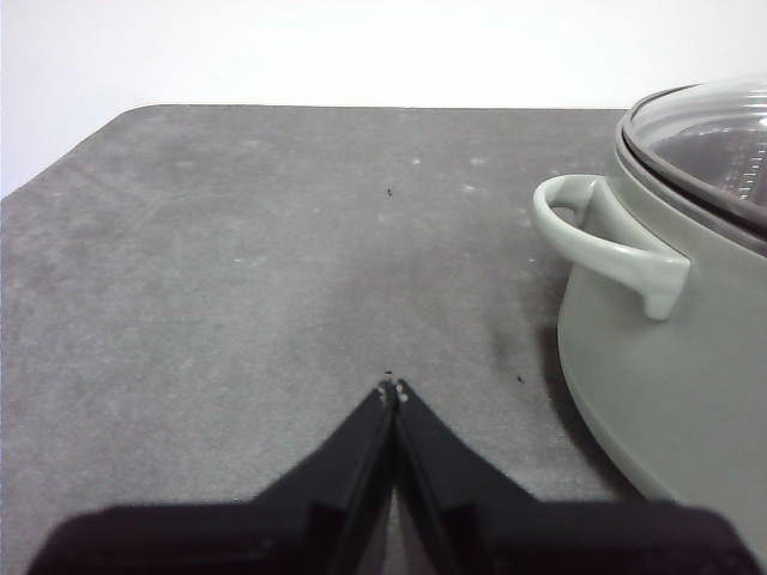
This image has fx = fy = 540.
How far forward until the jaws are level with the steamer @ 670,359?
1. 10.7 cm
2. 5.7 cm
2
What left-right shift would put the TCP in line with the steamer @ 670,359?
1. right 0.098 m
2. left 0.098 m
1
